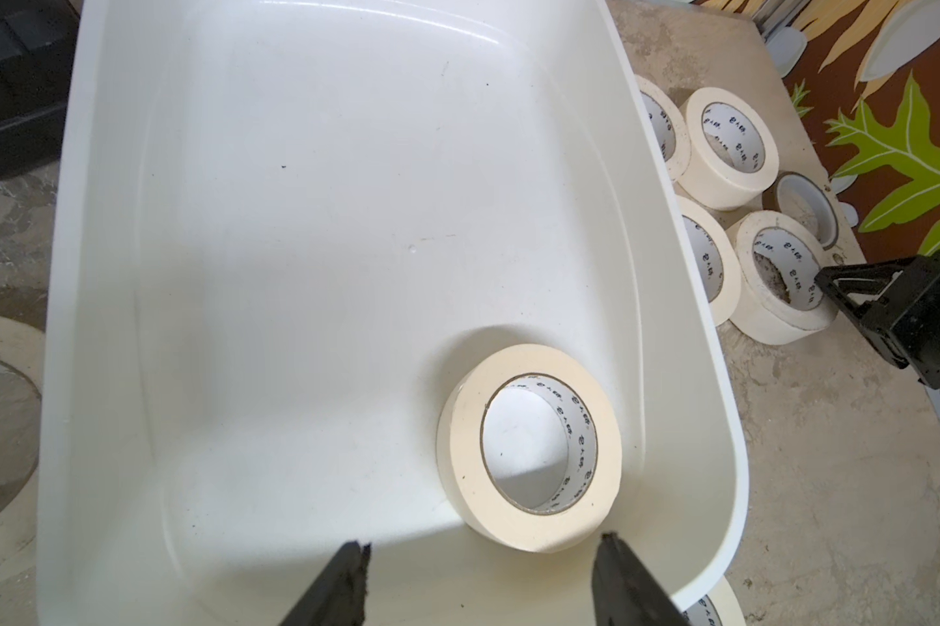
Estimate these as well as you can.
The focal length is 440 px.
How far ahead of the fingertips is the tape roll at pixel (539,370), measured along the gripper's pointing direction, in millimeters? 180 mm
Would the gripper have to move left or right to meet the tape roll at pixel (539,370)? right
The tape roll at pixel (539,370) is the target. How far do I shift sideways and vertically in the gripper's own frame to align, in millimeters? 33 mm right, 70 mm down
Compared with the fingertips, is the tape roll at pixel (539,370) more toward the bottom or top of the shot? top
